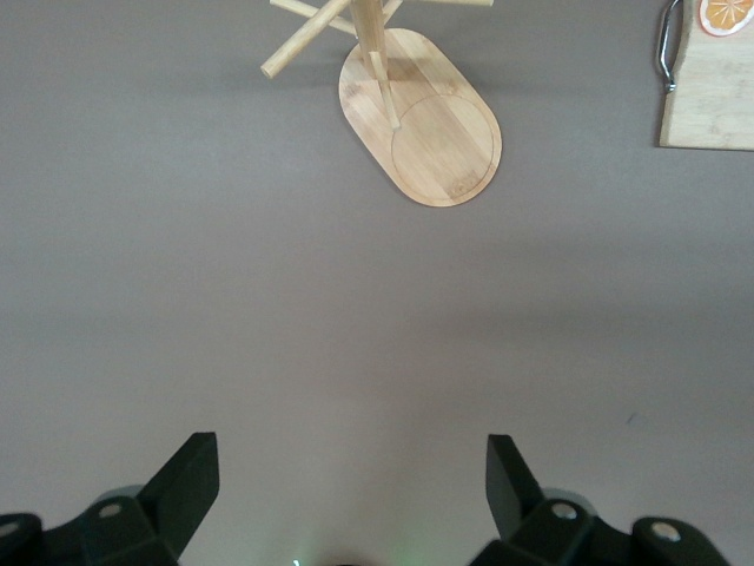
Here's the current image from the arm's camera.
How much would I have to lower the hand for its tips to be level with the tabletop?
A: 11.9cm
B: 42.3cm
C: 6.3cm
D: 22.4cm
B: 42.3cm
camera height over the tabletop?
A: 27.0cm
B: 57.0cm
B: 57.0cm
